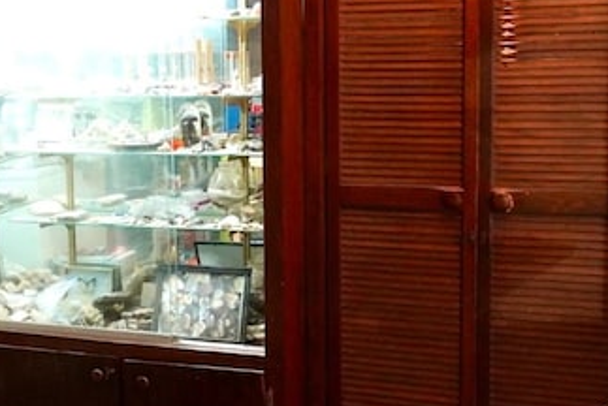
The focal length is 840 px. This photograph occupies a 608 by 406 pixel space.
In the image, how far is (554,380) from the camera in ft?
9.19

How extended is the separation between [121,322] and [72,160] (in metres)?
0.60

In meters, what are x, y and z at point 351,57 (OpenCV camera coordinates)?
(0.15, -0.47, 2.74)

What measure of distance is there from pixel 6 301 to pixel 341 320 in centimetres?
119

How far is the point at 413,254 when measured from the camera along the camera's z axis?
9.24 ft

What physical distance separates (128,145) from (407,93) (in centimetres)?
95

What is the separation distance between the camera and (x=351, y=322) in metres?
2.89

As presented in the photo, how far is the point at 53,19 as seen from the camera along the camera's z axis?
2.86 metres

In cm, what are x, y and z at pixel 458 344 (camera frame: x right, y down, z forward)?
(49, 45, 283)

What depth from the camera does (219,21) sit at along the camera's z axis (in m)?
2.68

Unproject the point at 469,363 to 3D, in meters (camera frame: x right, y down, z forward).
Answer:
(0.52, 0.51, 2.83)

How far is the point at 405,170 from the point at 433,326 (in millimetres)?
515

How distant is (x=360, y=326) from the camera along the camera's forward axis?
2.89 metres

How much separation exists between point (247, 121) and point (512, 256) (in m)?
0.94

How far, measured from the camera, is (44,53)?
9.50ft

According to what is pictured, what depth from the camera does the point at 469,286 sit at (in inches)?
110

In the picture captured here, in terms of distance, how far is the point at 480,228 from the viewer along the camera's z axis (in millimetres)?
2768

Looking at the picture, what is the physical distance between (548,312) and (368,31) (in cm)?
105
